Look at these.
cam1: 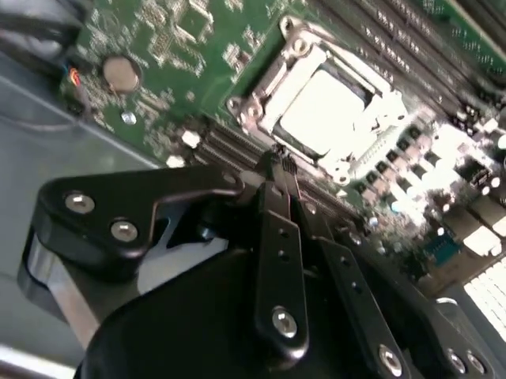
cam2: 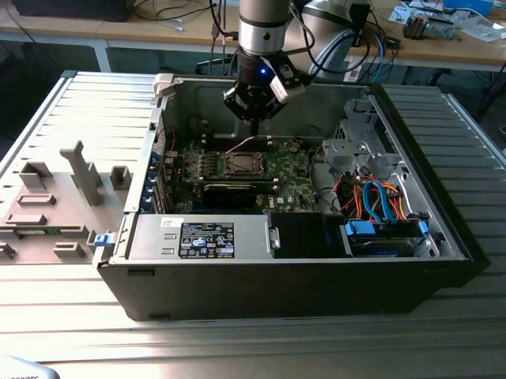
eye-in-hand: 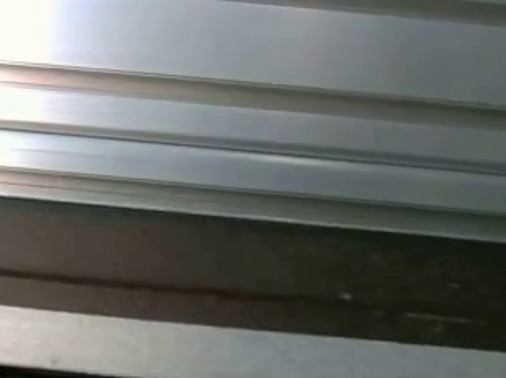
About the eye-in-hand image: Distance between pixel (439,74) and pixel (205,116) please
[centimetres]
9.2
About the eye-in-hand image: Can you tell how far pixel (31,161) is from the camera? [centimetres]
25.5
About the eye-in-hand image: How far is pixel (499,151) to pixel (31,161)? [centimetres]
18.3
